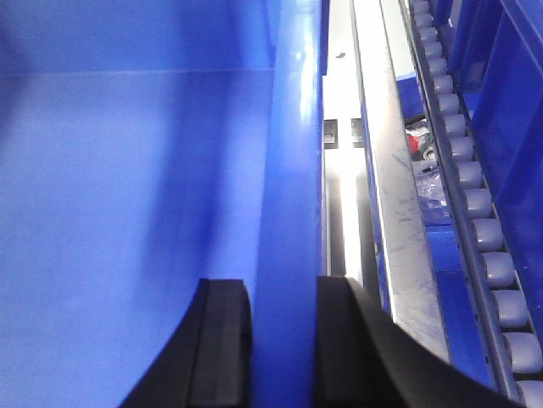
Any idea how far the spot at (236, 74) is from the spot at (459, 383) in millimeters? Roughly is fine. Spell it out. -> three hundred eight millimetres
how far the spot at (120, 179) from the spot at (509, 62)
In millimeters, please. Roughly is fine. Spell it out. -> three hundred twenty-eight millimetres
quick q: the spot at (120, 179) under 210 millimetres from the cam? True or false? -> false
Looking at this photo, what's the depth of the spot at (509, 62) in millimeters? Roughly is fine. Spell it out. -> three hundred fifty-five millimetres
What's the depth to the spot at (197, 324) in millimeters? Roughly is fine. Spell it out. -> eighty-nine millimetres
Of the two, the spot at (459, 383) and the spot at (103, 298), which is closest to the camera? -> the spot at (459, 383)
I'd like the distance from the camera to the spot at (209, 257). In millimeters, please. Roughly is fine. Spell it out. -> two hundred eighty-one millimetres
Estimate the camera's range to the spot at (236, 74). In millimeters, please. Roughly is fine. Spell it out. -> three hundred forty-three millimetres
